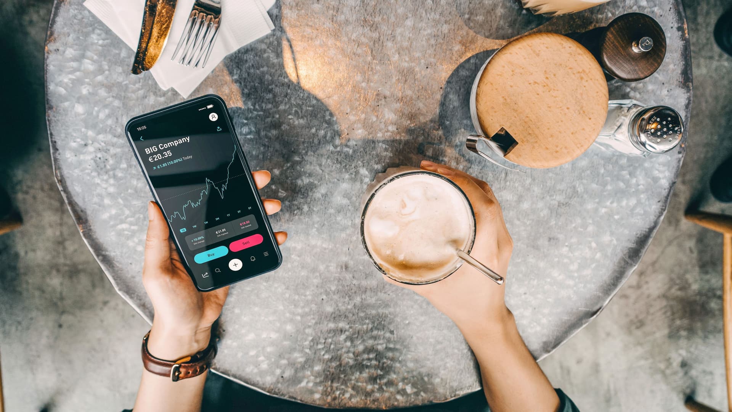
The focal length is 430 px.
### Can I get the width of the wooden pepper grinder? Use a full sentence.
The physical width of the wooden pepper grinder comes out to 2.0 inches.

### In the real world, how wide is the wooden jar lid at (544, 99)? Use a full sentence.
The estimated width of the wooden jar lid at (544, 99) is 4.0 inches.

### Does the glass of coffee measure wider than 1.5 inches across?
yes

